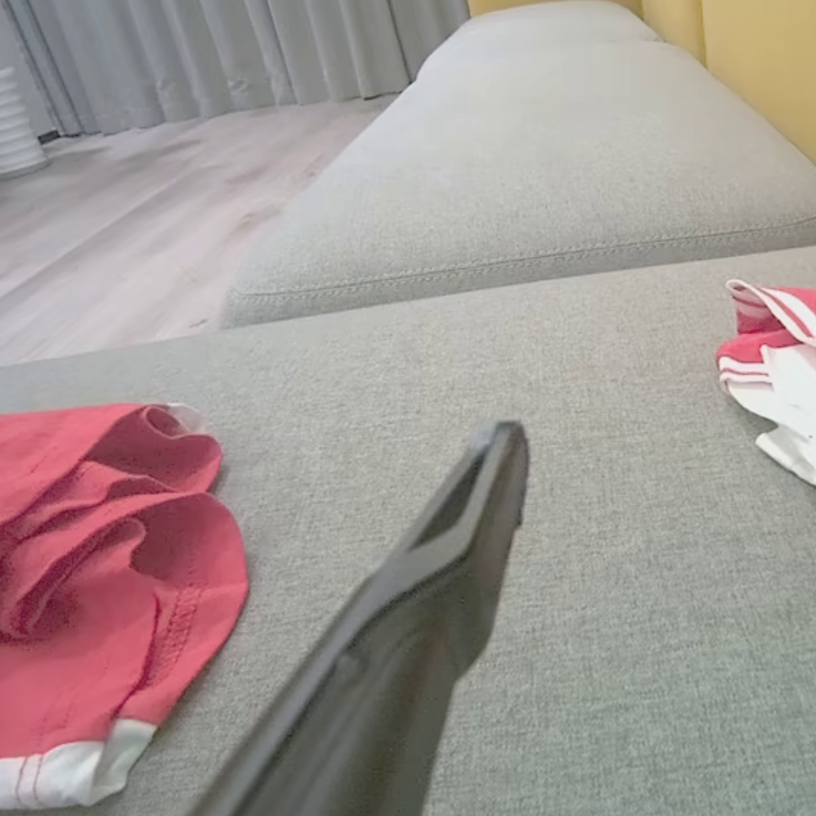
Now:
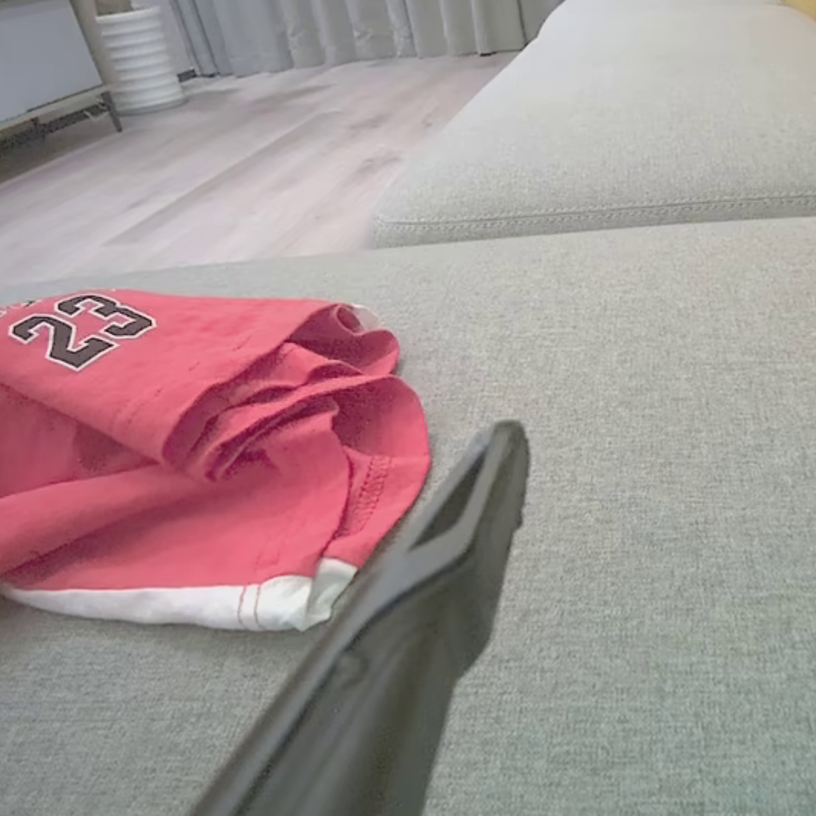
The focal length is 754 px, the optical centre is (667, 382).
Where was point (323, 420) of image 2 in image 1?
[127, 550]
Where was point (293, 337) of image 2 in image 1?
[93, 453]
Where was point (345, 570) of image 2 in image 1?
[143, 729]
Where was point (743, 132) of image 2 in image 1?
[613, 177]
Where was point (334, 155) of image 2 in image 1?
[211, 212]
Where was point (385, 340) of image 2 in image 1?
[205, 446]
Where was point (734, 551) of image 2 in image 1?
[571, 659]
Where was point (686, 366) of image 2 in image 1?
[533, 447]
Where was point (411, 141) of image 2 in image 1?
[293, 193]
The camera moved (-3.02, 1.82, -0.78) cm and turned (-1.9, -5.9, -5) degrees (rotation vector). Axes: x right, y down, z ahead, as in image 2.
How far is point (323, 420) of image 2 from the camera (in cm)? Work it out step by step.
Match in image 1: (127, 550)
Lens distortion: too large to triangulate
Depth by eye ≈ 24.2 cm
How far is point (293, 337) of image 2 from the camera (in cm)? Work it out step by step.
Match in image 1: (93, 453)
Lens distortion: too large to triangulate
Depth by eye ≈ 27.3 cm
